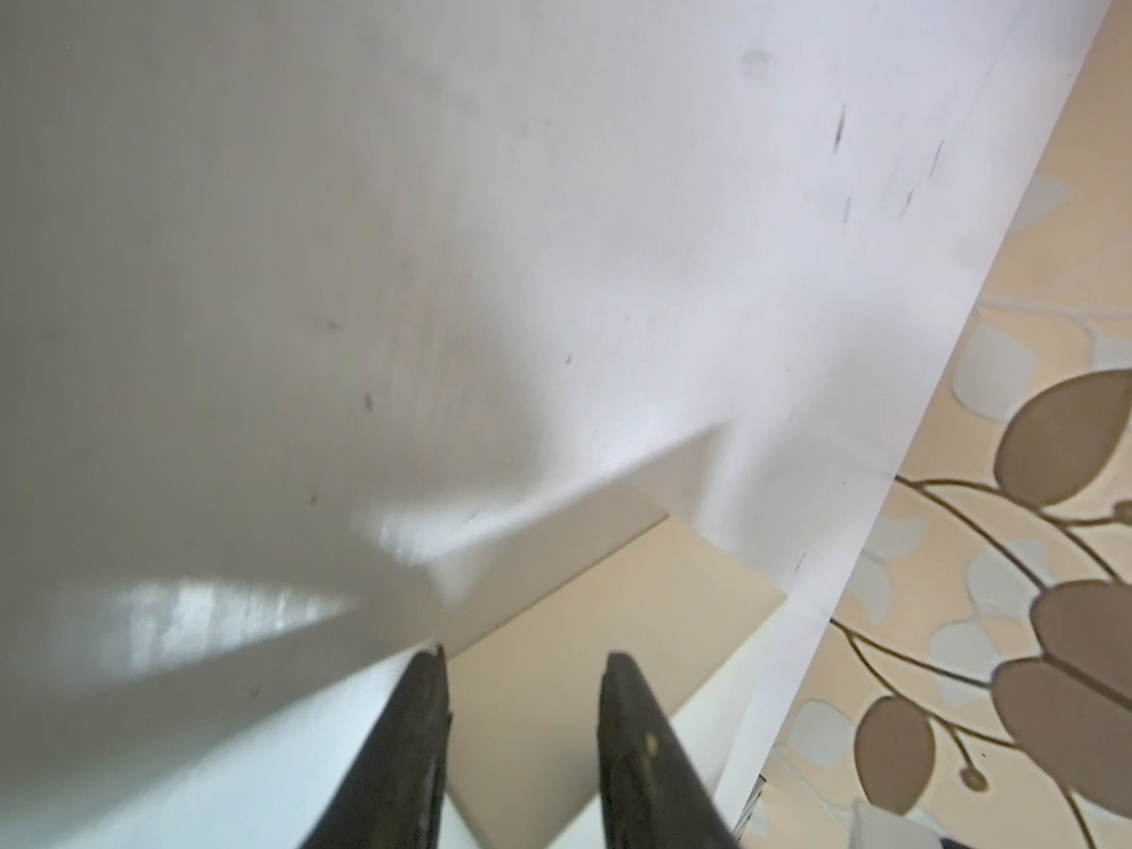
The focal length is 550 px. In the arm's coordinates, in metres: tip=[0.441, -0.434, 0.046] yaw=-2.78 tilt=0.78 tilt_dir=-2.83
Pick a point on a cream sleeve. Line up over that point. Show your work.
Cream sleeve: pixel (549, 712)
Where the gripper would land: (461, 613)
Gap right in the image ~ 0.005 m
Gap up in the image ~ -0.015 m
Image right, in the arm's axes = (cos(yaw), sin(yaw)) = (cos(-2.78), sin(-2.78)) = (-0.935, -0.354)
Image up, in the arm's axes = (-sin(yaw), cos(yaw)) = (0.354, -0.935)
Move = gap right * image right + gap up * image up = 0.005 * (-0.935, -0.354) + (-0.015) * (0.354, -0.935) = (-0.010, 0.012) m
Goal = tip + move = (0.441, -0.434) + (-0.010, 0.012) = (0.431, -0.422) m
Distance to move = sqrt((-0.010)**2 + 0.012**2) = 0.016 m
Already lined up (within 0.02 m)? 0.016 < 0.02, so yes
